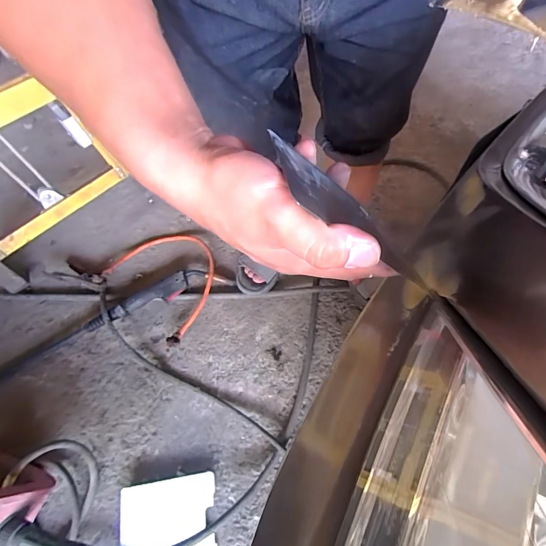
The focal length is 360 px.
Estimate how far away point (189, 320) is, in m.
0.893
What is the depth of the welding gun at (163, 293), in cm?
89.4
